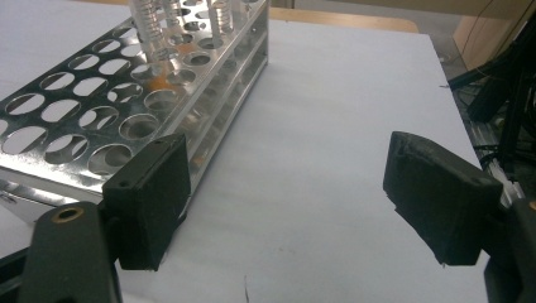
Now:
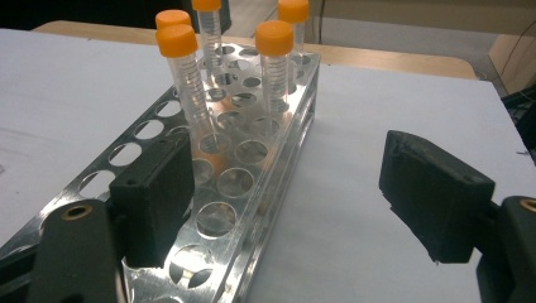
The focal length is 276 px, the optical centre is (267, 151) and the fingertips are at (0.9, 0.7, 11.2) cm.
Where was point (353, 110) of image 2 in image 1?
[305, 56]
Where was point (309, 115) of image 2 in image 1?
[261, 57]
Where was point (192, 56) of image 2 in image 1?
out of view
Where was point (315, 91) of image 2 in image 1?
[266, 33]
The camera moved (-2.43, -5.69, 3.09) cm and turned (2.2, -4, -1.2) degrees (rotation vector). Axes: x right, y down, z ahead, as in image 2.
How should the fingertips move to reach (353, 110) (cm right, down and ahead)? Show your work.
Same point in image 1: (305, 56)
Lens distortion: small
With the camera's turn undone = (305, 56) rotated by (-2.2, 4, 1.2) degrees = (326, 68)
Disparity in y = 68 - 110 = -42 px
Pixels from centre = 68 - 151 = -83 px
Depth = (focal length × move down - pixels from centre × move ahead) / disparity = (276 × (-5.69) - (-83) × 3.09) / (-42) = (-1570.44 - (-256.47)) / (-42) = -1313.97 / (-42) = 31.3 cm
Right of the camera = (x - centre x) × depth / focal length = (353 - 267) × 31.3 / 276 = 9.8 cm
Down from the camera = (y - centre y) × depth / focal length = (110 - 151) × 31.3 / 276 = -4.6 cm
From the fingertips = (right, down, depth) - fingertips = (9.8, -4.6, 31.3) - (0.9, 0.7, 11.2) = (8.9, -5.3, 20.1) cm
Is that point where the fingertips would close? no
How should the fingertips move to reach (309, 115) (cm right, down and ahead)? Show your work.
Same point in image 1: (261, 57)
Lens distortion: small
With the camera's turn undone = (261, 57) rotated by (-2.2, 4, 1.2) degrees = (282, 69)
Disparity in y = 69 - 115 = -46 px
Pixels from centre = 69 - 151 = -82 px
Depth = (focal length × move down - pixels from centre × move ahead) / disparity = (276 × (-5.69) - (-82) × 3.09) / (-46) = (-1570.44 - (-253.38)) / (-46) = -1317.06 / (-46) = 28.6 cm
Right of the camera = (x - centre x) × depth / focal length = (309 - 267) × 28.6 / 276 = 4.4 cm
Down from the camera = (y - centre y) × depth / focal length = (115 - 151) × 28.6 / 276 = -3.7 cm
From the fingertips = (right, down, depth) - fingertips = (4.4, -3.7, 28.6) - (0.9, 0.7, 11.2) = (3.5, -4.4, 17.4) cm
Is that point where the fingertips would close? no
